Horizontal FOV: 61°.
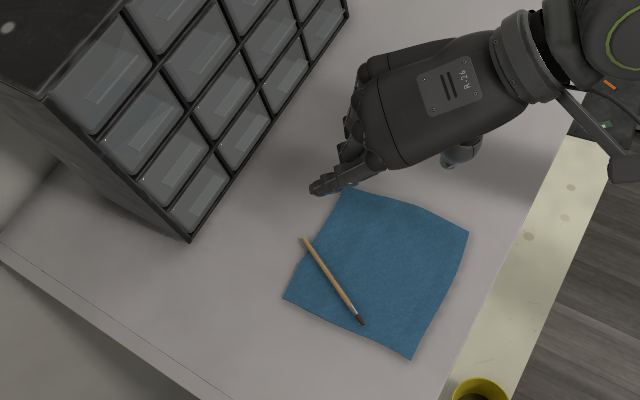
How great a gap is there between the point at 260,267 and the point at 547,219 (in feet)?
1.888

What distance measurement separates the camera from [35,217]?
735mm

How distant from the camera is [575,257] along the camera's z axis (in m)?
1.702

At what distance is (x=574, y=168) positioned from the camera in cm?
100.1

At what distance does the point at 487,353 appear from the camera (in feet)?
2.904

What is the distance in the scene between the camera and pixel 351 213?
648 mm

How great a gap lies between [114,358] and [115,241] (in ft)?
1.584

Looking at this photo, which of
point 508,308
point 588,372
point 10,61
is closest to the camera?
point 10,61

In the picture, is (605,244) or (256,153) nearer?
(256,153)

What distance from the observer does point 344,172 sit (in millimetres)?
448

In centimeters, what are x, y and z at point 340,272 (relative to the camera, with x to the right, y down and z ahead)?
(2.3, 8.2, 61.7)

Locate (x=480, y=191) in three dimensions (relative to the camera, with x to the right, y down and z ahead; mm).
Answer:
(187, -10, 635)

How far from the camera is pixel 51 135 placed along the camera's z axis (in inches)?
20.79

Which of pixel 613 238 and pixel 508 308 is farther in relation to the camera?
pixel 613 238

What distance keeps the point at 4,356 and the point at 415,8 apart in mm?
802

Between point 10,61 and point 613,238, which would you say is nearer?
point 10,61

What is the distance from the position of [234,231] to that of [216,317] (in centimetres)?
10.7

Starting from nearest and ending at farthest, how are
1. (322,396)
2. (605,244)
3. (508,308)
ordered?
(322,396) → (508,308) → (605,244)

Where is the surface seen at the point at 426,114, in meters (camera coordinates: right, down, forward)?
(0.076, -0.061, 0.391)

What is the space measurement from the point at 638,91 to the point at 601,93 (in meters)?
0.824

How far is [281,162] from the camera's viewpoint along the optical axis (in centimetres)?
70.3

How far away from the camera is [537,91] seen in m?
0.362

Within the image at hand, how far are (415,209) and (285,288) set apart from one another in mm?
175
